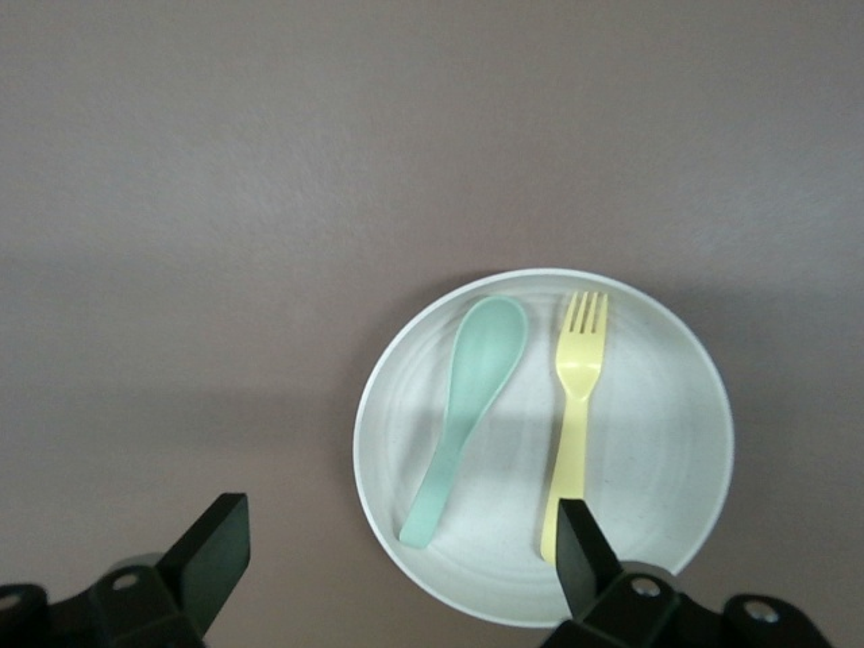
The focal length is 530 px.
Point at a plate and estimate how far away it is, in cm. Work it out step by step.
Pixel: (658, 469)
Edge pixels: (367, 516), (715, 367)
Span in the image = √((715 − 367)² + (516 − 367)²) = 379 px
Physical span ≈ 20.1 cm
Distance = focal length × physical span / span in the image = 530 × 20.1 / 379 = 28.1 cm
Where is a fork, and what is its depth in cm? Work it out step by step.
Pixel: (581, 340)
Edge pixels: (550, 562), (588, 292)
Span in the image = √((588 − 550)² + (562 − 292)²) = 273 px
Physical span ≈ 15.9 cm
Distance = focal length × physical span / span in the image = 530 × 15.9 / 273 = 30.9 cm
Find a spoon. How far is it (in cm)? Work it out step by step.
Pixel: (493, 330)
Edge pixels: (421, 547), (504, 297)
Span in the image = √((504 − 421)² + (547 − 297)²) = 263 px
Physical span ≈ 15.1 cm
Distance = focal length × physical span / span in the image = 530 × 15.1 / 263 = 30.4 cm
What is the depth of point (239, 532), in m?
0.144
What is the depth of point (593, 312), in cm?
28.3
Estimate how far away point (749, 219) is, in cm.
28.1
